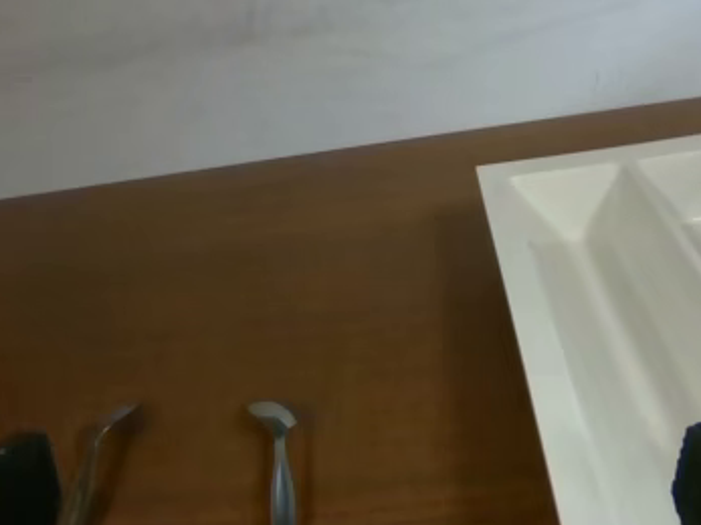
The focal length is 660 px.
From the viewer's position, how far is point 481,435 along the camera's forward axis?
306 millimetres

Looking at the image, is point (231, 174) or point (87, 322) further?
point (231, 174)

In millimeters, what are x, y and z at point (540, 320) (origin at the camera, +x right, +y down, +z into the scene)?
(85, 26, 293)

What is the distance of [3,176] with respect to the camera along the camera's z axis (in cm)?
66.0

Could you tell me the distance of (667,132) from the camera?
0.518 metres

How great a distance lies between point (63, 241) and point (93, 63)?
166mm

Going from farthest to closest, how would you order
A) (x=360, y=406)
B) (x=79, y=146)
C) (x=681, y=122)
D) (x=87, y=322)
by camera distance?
1. (x=79, y=146)
2. (x=681, y=122)
3. (x=87, y=322)
4. (x=360, y=406)

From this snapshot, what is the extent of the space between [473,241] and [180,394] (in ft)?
0.690

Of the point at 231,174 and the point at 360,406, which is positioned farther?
the point at 231,174

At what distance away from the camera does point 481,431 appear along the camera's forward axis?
1.013 ft

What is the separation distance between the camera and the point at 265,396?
35.5 centimetres

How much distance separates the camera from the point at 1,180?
0.662 metres

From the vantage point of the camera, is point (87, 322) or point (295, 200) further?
point (295, 200)

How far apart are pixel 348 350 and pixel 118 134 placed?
0.376 metres

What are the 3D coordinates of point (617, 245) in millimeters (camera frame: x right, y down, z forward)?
(163, -11, 396)

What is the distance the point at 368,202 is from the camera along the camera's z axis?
515 mm

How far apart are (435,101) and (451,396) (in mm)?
334

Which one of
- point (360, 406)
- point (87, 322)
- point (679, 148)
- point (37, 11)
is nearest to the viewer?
point (360, 406)

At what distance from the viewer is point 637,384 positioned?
312 millimetres

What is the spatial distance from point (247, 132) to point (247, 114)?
0.018 m

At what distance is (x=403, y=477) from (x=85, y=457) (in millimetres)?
165

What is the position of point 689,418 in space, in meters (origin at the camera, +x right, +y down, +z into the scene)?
(0.150, 0.069, 0.288)

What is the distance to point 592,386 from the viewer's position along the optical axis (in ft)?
1.036
